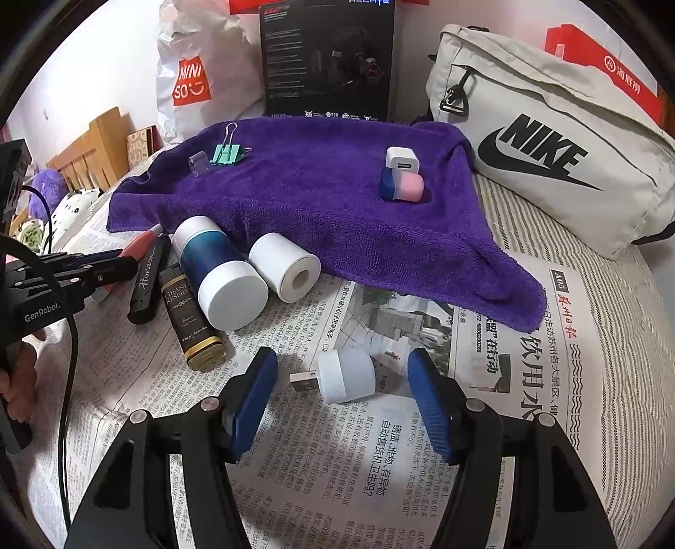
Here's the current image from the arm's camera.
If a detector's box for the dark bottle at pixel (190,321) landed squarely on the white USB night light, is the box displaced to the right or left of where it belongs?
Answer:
right
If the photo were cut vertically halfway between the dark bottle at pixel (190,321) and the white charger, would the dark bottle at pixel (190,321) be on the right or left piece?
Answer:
left
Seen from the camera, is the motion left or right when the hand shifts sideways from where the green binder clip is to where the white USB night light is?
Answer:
right
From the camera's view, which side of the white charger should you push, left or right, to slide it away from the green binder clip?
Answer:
left
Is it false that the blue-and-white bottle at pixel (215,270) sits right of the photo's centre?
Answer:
yes
